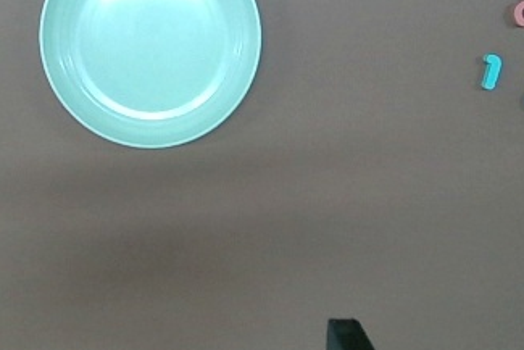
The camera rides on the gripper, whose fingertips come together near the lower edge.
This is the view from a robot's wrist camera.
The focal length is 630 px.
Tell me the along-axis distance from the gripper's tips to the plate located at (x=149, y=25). 42.1cm
